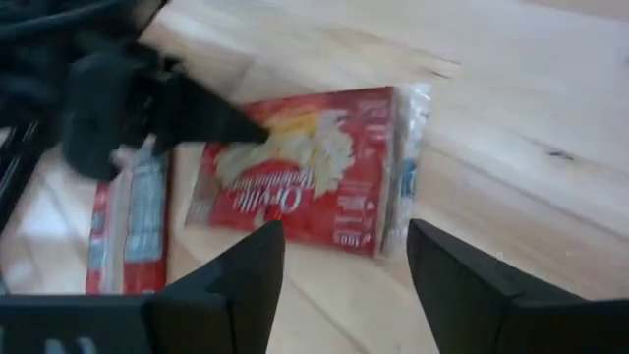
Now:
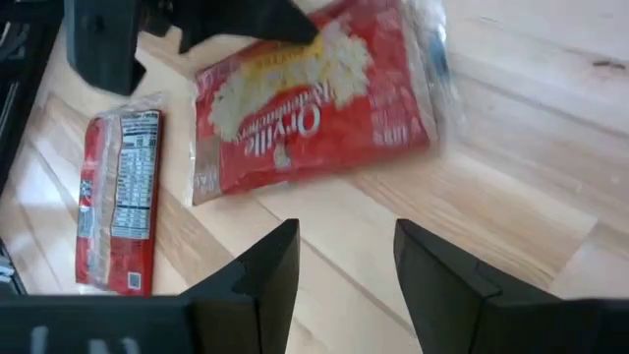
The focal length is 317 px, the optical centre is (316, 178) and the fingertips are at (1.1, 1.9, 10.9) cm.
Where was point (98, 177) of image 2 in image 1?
[111, 209]
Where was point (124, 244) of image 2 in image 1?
[137, 265]
